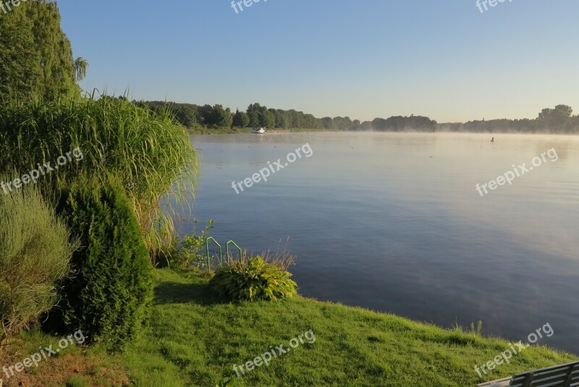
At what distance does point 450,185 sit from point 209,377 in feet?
99.5

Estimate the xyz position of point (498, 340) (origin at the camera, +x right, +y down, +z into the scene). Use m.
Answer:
(4.07, 2.85, 8.29)

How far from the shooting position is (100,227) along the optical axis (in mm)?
5648

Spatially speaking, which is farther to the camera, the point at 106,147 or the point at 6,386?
the point at 106,147

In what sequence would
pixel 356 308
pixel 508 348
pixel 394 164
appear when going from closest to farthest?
pixel 508 348 < pixel 356 308 < pixel 394 164

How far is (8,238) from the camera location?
4.64 meters

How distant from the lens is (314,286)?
40.8 ft

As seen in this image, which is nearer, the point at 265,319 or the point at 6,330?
the point at 6,330

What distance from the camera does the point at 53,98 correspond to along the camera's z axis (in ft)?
30.7

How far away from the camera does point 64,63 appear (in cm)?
4844

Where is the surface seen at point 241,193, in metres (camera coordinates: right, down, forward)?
(-3.22, -0.02, 28.47)

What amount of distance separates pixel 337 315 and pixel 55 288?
202 inches

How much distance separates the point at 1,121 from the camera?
865 centimetres

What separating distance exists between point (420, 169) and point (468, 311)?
35.4 meters

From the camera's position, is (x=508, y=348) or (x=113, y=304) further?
(x=508, y=348)

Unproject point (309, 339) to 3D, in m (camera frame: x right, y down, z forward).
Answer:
(0.33, 2.43, 7.08)

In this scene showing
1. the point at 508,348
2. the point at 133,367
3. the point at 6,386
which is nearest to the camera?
the point at 6,386

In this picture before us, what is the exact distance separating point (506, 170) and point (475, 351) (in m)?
41.6

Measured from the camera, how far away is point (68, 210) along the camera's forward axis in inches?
225

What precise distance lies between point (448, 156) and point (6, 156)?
209 feet

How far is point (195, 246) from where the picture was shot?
40.0ft

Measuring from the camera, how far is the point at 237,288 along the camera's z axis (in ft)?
29.0

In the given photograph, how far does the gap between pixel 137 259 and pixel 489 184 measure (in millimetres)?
32884
